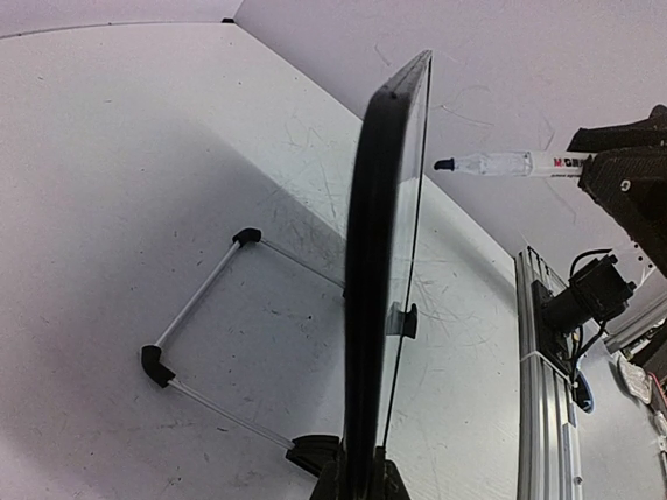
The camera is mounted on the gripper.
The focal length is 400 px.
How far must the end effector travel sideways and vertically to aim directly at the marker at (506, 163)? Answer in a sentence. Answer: The planar move that aligns the end effector with the marker at (506, 163) is 2.1 in right and 2.5 in up.
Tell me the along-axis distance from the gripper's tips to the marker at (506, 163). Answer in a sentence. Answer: Moving straight along its axis, the tool tip reaches the level of the marker at (506, 163) after 3.1 in.
